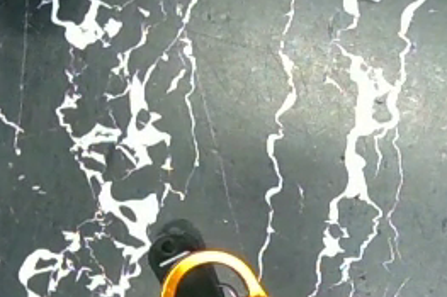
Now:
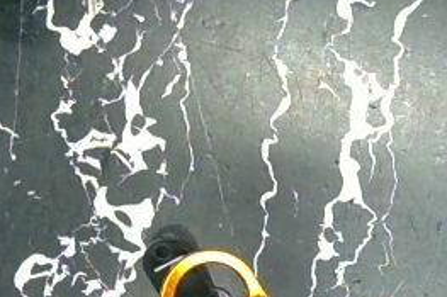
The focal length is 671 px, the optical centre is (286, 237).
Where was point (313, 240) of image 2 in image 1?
[318, 236]
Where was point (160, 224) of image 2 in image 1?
[165, 220]
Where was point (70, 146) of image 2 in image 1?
[75, 141]
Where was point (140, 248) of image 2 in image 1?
[144, 243]
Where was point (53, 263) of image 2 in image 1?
[58, 258]
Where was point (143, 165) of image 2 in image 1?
[148, 160]
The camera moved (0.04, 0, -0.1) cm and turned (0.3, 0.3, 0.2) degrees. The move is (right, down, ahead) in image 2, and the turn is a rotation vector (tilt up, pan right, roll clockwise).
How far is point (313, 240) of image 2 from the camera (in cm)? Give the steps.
Match in image 1: (318, 236)
Lens distortion: small
With the camera's turn undone = (318, 236) rotated by (-0.3, -0.3, -0.2) degrees = (314, 239)
Parallax in x = 314 − 313 = 1 px, too small to triangulate
Estimated depth ≈ 30.8 cm
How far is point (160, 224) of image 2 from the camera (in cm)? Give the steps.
Match in image 1: (165, 220)
Lens distortion: small
With the camera's turn undone = (165, 220) rotated by (-0.3, -0.3, -0.2) degrees = (161, 224)
Parallax in x = 161 − 160 = 1 px, too small to triangulate
Estimated depth ≈ 30.6 cm
